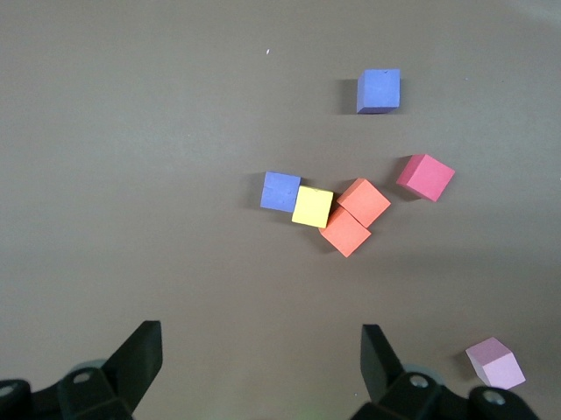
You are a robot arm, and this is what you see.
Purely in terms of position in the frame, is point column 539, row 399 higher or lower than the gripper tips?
lower

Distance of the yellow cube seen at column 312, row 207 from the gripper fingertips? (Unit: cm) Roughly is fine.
43 centimeters

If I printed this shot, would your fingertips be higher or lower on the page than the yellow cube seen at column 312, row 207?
lower

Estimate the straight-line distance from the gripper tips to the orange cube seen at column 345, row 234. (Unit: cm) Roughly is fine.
44 centimeters

